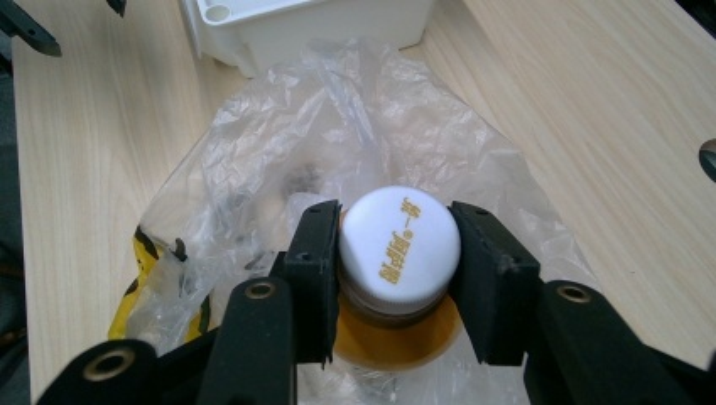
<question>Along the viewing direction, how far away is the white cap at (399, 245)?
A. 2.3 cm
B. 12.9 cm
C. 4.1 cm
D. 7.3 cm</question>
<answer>D. 7.3 cm</answer>
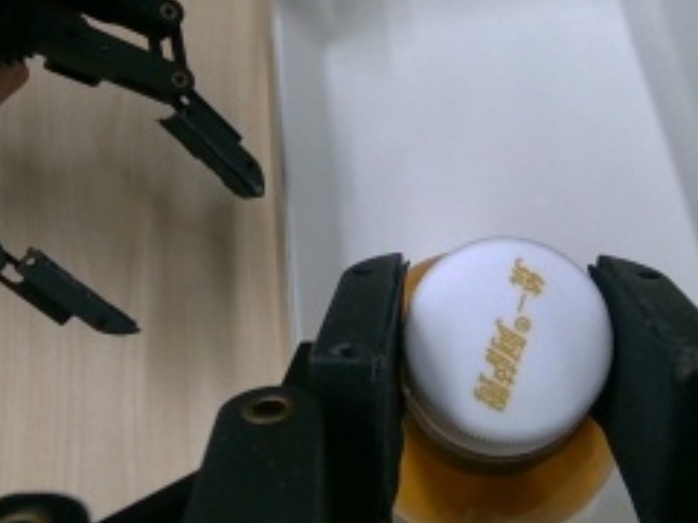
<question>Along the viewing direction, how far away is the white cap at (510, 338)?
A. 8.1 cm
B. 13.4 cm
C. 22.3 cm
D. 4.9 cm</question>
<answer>A. 8.1 cm</answer>
